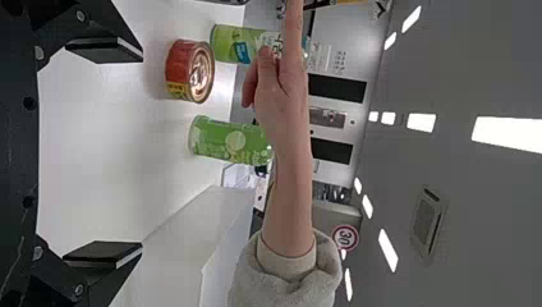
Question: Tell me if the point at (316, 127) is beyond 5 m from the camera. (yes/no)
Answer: Yes.

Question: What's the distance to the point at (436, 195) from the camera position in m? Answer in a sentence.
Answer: The camera is separated from the point at (436, 195) by 3.60 m.

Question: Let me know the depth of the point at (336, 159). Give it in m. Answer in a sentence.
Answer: The point at (336, 159) appears at a camera distance of 9.42 m.

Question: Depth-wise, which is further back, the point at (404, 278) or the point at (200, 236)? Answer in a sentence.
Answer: Comparing the point at (200, 236) and the point at (404, 278), the more distant object is the point at (404, 278).

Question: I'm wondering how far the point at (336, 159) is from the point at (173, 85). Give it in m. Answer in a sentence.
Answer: The point at (173, 85) and the point at (336, 159) are 9.41 m apart.

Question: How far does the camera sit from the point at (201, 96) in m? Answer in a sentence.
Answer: From where the picture was taken, the point at (201, 96) is about 0.35 m away.

